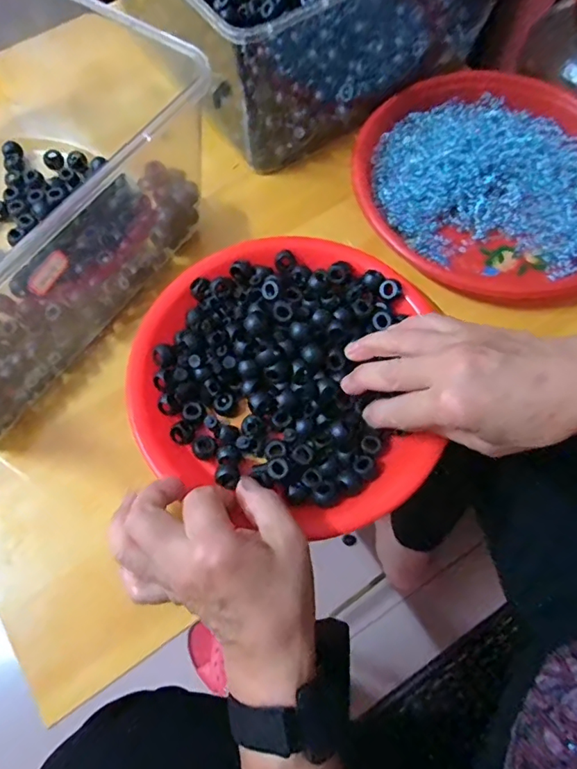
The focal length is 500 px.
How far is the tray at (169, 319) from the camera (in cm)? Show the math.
Endpoints: (135, 440), (443, 440)
Real span ≈ 22.7 cm
Apparent span = 443 - 135 = 308 px
Depth = focal length × real span / apparent span = 500 × 22.7 / 308 = 36.9 cm
